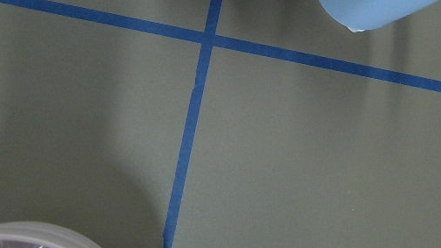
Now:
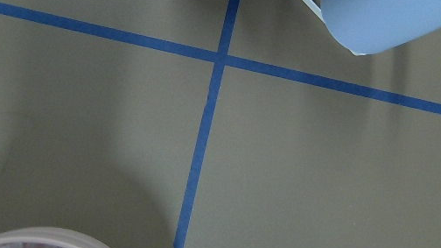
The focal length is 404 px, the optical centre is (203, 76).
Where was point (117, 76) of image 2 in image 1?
[98, 60]
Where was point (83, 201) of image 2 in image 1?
[67, 192]
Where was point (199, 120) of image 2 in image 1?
[186, 105]
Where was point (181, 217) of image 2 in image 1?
[171, 207]
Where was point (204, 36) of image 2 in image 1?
[190, 15]
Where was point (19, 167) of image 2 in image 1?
out of view
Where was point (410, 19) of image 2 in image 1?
out of view
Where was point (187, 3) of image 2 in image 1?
out of view
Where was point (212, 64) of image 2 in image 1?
[199, 45]
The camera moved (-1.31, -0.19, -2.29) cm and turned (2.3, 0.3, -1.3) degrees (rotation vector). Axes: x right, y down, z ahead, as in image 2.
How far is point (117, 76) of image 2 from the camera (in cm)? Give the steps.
Same point in image 1: (98, 60)
Lens distortion: small
Corrected for the turn = (98, 60) rotated by (-2.3, -0.3, 1.3) degrees = (96, 74)
Disparity in x = 96 - 117 = -21 px
Pixels from centre = 96 - 203 = -107 px
Depth = (focal length * move right - pixels from centre * move ahead) / disparity = (404 * (-1.31) - (-107) * (-2.29)) / (-21) = (-529.24 - 245.03) / (-21) = -774.27 / (-21) = 36.9 cm
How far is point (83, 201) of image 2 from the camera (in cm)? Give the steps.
Same point in image 1: (67, 192)
Lens distortion: small
Corrected for the turn = (67, 192) rotated by (-2.3, -0.3, 1.3) degrees = (60, 207)
Disparity in x = 60 - 83 = -23 px
Pixels from centre = 60 - 203 = -143 px
Depth = (focal length * move right - pixels from centre * move ahead) / disparity = (404 * (-1.31) - (-143) * (-2.29)) / (-23) = (-529.24 - 327.47) / (-23) = -856.71 / (-23) = 37.2 cm
